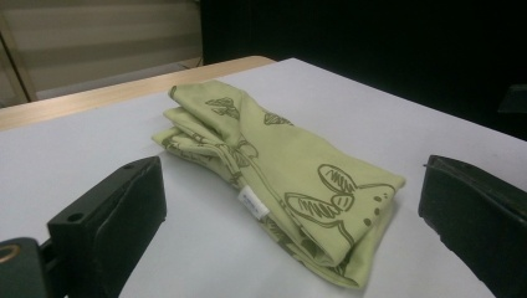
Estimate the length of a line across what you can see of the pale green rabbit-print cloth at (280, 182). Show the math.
Real span ≈ 20.3 cm
Endpoints: (173, 125), (381, 237)
Apparent span = √((381 − 173)² + (237 − 125)²) = 236 px
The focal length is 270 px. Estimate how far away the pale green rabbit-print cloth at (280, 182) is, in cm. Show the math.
Distance = focal length × real span / apparent span = 270 × 20.3 / 236 = 23.2 cm
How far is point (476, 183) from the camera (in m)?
0.066
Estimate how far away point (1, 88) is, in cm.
109.7
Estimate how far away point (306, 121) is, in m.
0.358
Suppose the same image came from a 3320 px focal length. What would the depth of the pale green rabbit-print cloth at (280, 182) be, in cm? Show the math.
Distance = focal length × real span / apparent span = 3320 × 20.3 / 236 = 285.6 cm
